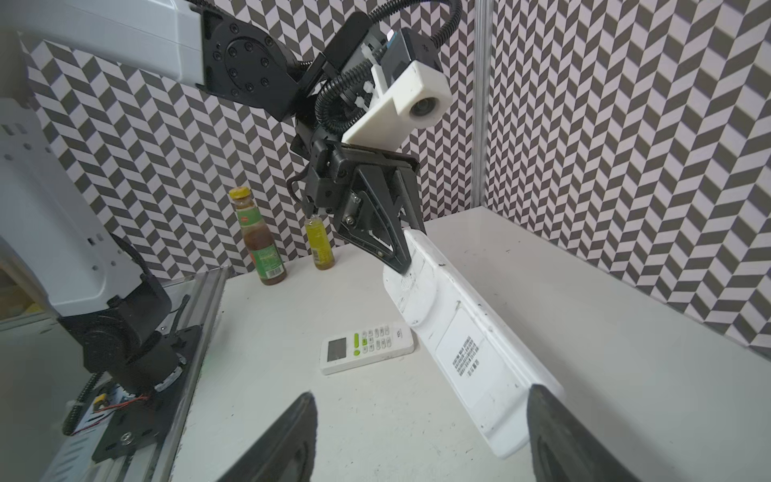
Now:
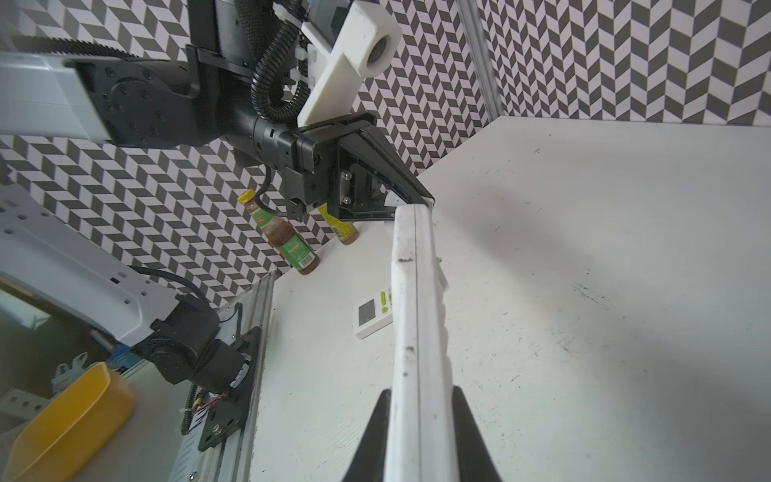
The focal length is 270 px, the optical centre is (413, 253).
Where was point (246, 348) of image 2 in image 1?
[181, 347]
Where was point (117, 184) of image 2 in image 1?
[88, 122]
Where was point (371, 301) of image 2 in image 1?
[343, 340]
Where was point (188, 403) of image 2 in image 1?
[82, 396]
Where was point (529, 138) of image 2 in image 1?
[502, 236]
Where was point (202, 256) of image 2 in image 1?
[153, 227]
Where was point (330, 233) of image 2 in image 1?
[302, 250]
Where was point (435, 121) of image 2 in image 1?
[429, 187]
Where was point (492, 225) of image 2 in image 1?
hidden
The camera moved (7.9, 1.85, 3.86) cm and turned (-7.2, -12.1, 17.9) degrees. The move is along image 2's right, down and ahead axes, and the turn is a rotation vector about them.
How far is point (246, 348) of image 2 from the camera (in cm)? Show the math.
In image 1: (181, 347)
Lens distortion: small
With the camera's turn undone = (181, 347) rotated by (7.2, 12.1, -17.9) degrees = (300, 349)
Shift in x = 300 - 246 = 54 px
Pixels from centre = 300 - 413 = -113 px
Depth = (focal length * move right - pixels from centre * move ahead) / shift = (270 * 7.9 - (-113) * 3.86) / 54 = (2133 - (-436.18)) / 54 = 2569.18 / 54 = 47.6 cm
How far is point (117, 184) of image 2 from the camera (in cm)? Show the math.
In image 1: (88, 122)
Lens distortion: small, but non-square pixels can throw off triangulation
Estimated depth: about 55.4 cm
